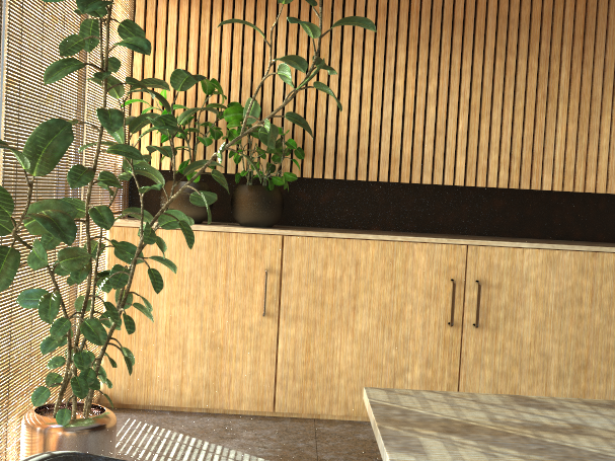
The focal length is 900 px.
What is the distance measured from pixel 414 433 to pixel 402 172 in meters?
4.45

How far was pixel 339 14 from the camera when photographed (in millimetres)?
6553

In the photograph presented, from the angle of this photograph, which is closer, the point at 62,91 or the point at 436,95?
the point at 62,91

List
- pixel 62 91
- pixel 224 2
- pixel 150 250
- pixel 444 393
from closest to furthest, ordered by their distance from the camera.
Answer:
pixel 444 393 < pixel 62 91 < pixel 150 250 < pixel 224 2

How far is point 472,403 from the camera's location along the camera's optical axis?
8.69 feet

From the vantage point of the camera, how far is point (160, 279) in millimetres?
4123

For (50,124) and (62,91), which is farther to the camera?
(62,91)

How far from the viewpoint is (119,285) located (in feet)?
13.8

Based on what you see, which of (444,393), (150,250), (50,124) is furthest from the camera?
(150,250)

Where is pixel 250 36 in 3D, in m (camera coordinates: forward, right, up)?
(6.55, -0.41, 1.41)

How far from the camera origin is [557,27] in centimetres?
658

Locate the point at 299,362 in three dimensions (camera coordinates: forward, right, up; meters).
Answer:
(6.04, -0.06, -0.89)

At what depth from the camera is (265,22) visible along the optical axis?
6.75m

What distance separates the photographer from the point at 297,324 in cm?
603

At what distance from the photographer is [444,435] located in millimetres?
2273

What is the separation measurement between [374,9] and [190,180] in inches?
119

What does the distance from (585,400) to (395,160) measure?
3965mm

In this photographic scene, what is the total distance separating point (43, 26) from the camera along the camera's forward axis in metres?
4.29

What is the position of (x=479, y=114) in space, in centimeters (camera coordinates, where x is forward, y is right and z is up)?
(680, 130, 87)

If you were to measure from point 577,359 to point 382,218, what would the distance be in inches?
68.6

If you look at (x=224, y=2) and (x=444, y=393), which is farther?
(x=224, y=2)

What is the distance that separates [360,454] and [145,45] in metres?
2.89

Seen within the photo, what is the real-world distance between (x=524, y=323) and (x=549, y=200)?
3.98 feet
